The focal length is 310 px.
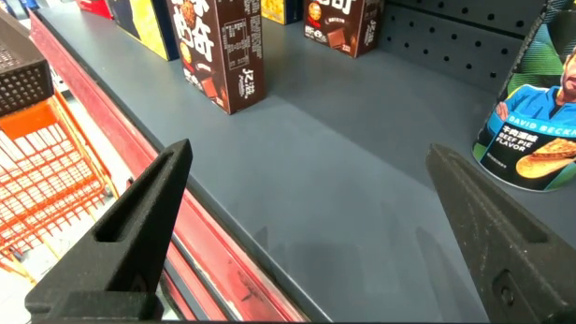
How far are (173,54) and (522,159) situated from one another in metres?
0.388

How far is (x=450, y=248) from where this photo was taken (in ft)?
0.640

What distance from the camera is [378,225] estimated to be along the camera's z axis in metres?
0.211

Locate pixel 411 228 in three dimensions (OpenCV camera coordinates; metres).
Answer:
(0.085, 0.045, 0.208)

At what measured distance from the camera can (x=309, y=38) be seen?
0.467m

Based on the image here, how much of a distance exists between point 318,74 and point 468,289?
0.276 m

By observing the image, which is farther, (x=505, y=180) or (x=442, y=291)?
(x=505, y=180)

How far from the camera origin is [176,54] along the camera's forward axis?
0.394m

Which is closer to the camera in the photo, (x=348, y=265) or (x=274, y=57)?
(x=348, y=265)

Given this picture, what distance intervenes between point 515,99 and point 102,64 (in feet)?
1.417

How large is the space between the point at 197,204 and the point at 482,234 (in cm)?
18.1

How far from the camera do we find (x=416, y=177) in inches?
9.47

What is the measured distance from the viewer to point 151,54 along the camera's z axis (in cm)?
40.3

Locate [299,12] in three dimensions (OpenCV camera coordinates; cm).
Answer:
(2.1, -26.5, 54.1)

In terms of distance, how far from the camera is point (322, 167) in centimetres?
24.8

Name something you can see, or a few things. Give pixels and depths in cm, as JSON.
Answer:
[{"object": "grey shelf", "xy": [347, 207], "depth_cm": 22.1}, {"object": "pegboard", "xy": [431, 38], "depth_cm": 39.4}, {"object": "brown box", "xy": [216, 48], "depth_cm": 26.8}]

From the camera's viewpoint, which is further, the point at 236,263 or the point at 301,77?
the point at 301,77

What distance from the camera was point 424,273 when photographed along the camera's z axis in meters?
0.184
